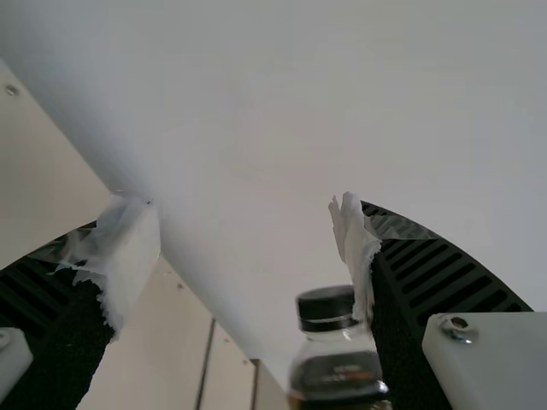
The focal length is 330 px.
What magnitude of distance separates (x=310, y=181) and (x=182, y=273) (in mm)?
386

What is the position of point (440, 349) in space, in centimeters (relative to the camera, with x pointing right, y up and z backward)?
(3.2, -2.9, -6.3)

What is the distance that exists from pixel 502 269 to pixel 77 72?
2.735 feet

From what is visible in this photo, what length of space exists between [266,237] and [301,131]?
0.796ft

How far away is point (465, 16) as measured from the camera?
39.0 centimetres

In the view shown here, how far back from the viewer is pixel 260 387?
981 mm

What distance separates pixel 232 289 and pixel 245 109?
1.504 feet

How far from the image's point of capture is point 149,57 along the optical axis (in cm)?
43.7

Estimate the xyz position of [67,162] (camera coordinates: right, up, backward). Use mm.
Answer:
(-289, 52, -463)

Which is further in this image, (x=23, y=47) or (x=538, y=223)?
(x=538, y=223)

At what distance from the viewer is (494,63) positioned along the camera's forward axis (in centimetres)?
42.6

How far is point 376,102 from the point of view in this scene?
18.41 inches

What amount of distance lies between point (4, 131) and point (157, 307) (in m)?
0.366

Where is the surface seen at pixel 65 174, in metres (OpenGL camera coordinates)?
(-0.287, 0.034, -0.456)

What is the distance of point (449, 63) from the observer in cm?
42.8

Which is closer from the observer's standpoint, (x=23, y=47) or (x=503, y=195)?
(x=23, y=47)

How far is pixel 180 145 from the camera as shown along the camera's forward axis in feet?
1.735

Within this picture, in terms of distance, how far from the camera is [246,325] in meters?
0.898

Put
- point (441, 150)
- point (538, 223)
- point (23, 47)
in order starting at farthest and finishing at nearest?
1. point (538, 223)
2. point (441, 150)
3. point (23, 47)

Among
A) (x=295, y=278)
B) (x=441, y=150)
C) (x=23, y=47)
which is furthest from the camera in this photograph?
(x=295, y=278)

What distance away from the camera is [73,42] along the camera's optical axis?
426 millimetres

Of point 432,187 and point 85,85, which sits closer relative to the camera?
point 85,85

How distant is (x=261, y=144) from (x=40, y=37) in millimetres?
320
